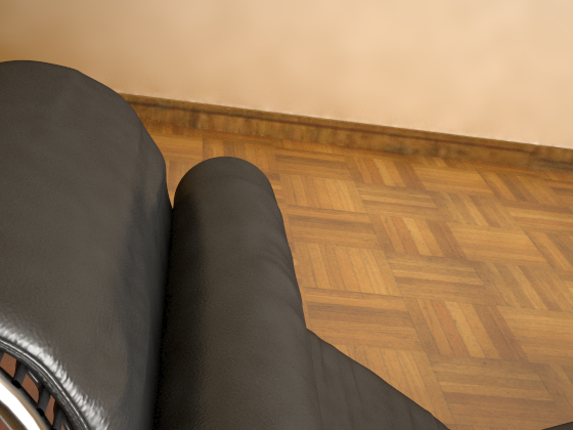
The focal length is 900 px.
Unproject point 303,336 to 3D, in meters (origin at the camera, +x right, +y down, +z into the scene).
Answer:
(0.01, 0.11, 0.82)

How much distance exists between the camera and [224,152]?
3.19 metres

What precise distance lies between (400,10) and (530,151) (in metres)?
0.78

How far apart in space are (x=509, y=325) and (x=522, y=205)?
2.95 feet

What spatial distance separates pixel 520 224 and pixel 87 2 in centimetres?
168

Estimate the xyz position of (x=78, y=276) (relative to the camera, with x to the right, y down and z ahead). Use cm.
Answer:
(-15, 4, 68)

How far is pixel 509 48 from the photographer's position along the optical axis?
3.36 metres

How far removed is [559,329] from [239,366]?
6.01 ft

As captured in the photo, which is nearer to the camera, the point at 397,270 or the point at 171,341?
the point at 171,341

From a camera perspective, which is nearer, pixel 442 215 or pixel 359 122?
pixel 442 215

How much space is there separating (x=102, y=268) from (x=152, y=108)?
2.66 meters

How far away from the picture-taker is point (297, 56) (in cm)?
330

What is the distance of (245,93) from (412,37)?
0.66m

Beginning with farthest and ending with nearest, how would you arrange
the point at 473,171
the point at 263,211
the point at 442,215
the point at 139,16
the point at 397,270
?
the point at 473,171
the point at 139,16
the point at 442,215
the point at 397,270
the point at 263,211

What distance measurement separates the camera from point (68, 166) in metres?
0.82

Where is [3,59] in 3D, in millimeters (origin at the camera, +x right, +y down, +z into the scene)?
(-1018, -553, 3205)

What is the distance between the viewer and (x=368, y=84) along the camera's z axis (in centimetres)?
337

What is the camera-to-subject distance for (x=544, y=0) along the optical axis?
329 centimetres

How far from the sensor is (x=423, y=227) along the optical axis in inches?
112

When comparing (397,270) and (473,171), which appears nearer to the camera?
(397,270)

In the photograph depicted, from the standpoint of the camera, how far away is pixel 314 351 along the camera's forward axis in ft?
3.92

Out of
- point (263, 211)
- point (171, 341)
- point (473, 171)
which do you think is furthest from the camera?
point (473, 171)

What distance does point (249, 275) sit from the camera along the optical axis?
2.79 feet
